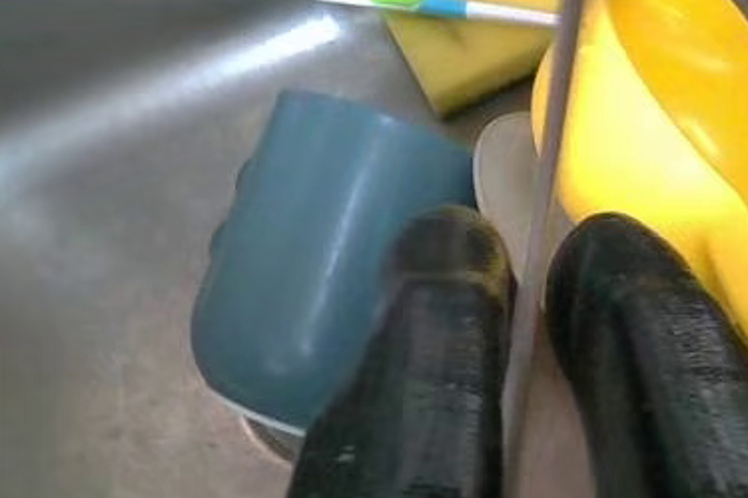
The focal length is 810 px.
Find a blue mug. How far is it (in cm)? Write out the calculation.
Pixel: (336, 178)
Edges: (243, 409), (392, 118)
Apparent size = sqrt((392 - 243)^2 + (409 - 118)^2) = 327 px
True size: about 9.7 cm
Depth = focal length * true size / apparent size = 810 * 9.7 / 327 = 24.0 cm
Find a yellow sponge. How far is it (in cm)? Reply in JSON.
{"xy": [463, 60], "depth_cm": 30.9}
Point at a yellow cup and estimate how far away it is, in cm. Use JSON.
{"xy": [677, 168], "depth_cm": 17.9}
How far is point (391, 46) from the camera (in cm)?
32.4
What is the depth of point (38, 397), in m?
0.296
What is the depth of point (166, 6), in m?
0.317
